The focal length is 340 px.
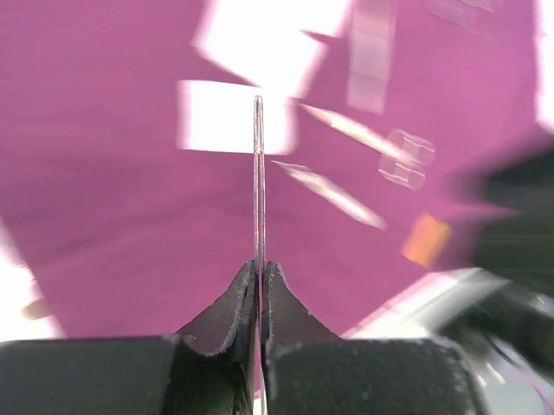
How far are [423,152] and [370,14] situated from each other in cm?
14.8

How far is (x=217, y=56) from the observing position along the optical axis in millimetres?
241

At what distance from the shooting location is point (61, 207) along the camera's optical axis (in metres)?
0.212

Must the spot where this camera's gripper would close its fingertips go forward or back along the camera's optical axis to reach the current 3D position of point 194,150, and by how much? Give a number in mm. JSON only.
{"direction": "forward", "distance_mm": 97}

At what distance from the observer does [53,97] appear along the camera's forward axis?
0.656ft

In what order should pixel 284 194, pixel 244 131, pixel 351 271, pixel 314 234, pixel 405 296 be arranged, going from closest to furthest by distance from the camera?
pixel 244 131 → pixel 284 194 → pixel 314 234 → pixel 351 271 → pixel 405 296

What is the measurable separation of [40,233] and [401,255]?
32.8 cm

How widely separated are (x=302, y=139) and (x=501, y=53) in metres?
0.291

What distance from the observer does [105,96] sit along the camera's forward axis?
213 millimetres

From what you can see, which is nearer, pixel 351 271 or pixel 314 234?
pixel 314 234

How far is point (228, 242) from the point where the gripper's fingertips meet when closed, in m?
0.127

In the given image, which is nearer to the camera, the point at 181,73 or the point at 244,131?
the point at 181,73

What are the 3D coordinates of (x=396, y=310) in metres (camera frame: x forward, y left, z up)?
(0.386, -0.130, -0.116)

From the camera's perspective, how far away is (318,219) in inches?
12.18

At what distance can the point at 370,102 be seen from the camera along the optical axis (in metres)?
0.313

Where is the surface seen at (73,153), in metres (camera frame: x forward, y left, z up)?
(0.210, 0.132, 0.036)

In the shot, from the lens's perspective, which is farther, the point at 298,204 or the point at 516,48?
the point at 516,48

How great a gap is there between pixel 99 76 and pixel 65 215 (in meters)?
0.091

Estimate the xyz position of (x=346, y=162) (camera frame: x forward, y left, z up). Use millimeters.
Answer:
(312, -59, 45)

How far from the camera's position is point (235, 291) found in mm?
107

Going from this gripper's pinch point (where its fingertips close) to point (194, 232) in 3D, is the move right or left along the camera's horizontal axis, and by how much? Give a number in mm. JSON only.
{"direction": "left", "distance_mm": 59}

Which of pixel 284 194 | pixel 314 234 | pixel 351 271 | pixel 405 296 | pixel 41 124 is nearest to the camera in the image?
pixel 41 124

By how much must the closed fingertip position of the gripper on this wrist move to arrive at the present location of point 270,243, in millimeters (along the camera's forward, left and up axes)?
(142, 2, -4)

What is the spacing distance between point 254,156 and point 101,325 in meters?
0.165

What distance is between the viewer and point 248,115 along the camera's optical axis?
25.9cm

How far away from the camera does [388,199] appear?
347mm

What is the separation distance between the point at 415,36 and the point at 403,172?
0.132 metres
